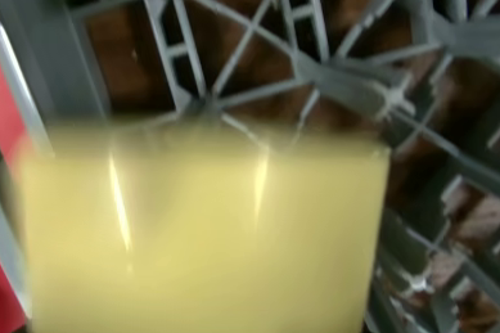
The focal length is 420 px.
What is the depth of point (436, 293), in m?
0.21
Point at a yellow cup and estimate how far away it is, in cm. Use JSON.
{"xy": [201, 238], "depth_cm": 6.6}
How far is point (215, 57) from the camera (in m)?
0.18
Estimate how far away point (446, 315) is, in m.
0.21
